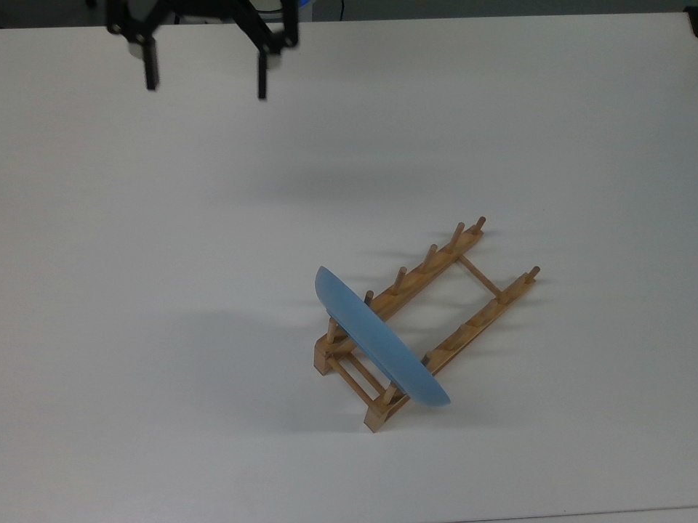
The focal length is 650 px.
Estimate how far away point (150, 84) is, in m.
0.539
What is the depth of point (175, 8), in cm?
49.8
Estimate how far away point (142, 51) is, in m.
0.524
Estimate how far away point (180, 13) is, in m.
0.506
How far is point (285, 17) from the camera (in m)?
0.506
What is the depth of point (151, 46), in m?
0.528
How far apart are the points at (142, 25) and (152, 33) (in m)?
0.009
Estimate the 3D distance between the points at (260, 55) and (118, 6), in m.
0.114
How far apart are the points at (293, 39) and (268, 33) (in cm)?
2.9
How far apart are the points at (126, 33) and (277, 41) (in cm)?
12.1
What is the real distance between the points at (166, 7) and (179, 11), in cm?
1.1
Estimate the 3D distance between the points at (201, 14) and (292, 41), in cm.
7.3
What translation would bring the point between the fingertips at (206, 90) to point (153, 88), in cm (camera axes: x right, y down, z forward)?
-4.4, 0.1, -0.8
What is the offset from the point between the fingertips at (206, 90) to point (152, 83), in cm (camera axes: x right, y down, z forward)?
-4.3, -0.3, -1.3
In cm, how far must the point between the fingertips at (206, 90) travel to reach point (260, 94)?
4.8
